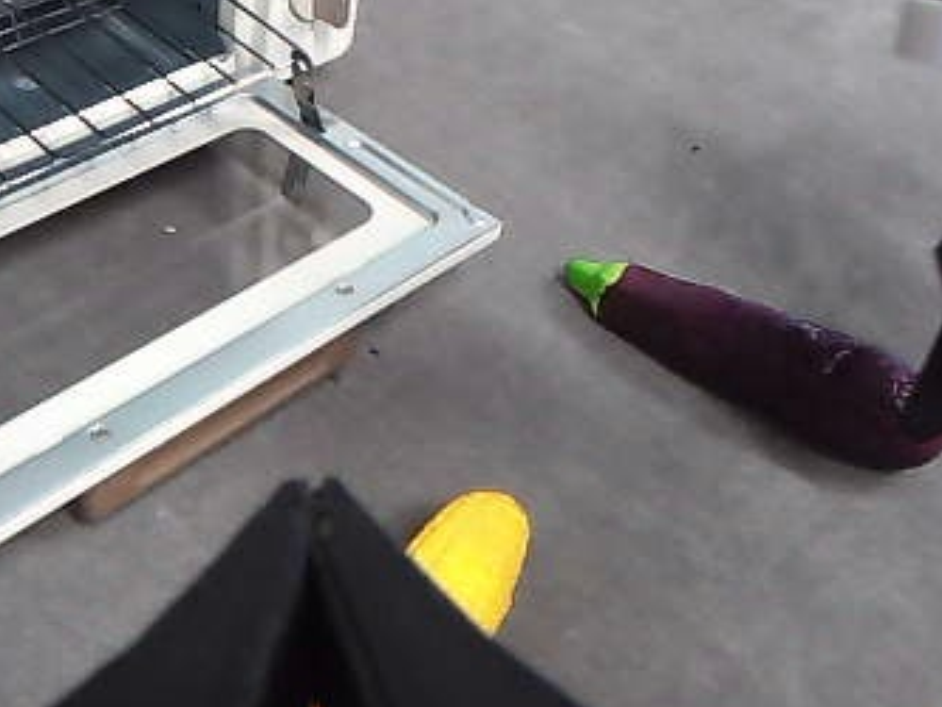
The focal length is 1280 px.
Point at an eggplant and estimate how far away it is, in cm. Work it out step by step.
Pixel: (838, 391)
Edges: (733, 400), (778, 312)
Span in pixels = √((778 - 733)² + (400 - 312)²) = 99 px
True span ≈ 4.1 cm
Distance from the camera = focal length · true span / span in pixels = 1280 · 4.1 / 99 = 53.0 cm
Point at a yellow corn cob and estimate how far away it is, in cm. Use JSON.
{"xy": [468, 547], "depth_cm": 43.3}
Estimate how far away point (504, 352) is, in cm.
56.2
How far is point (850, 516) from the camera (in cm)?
51.4
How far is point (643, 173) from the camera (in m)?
0.668
